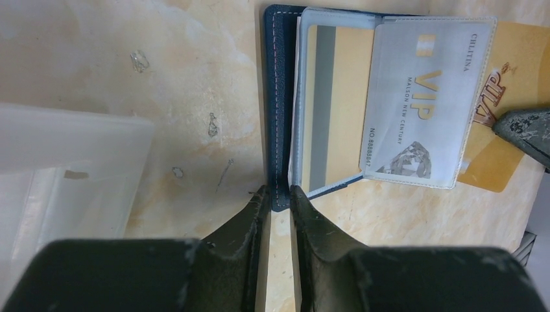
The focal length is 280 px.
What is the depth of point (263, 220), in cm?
10.1
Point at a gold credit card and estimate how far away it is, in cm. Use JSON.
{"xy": [516, 79], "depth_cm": 13.9}
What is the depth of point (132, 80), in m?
0.104
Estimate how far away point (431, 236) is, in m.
0.294
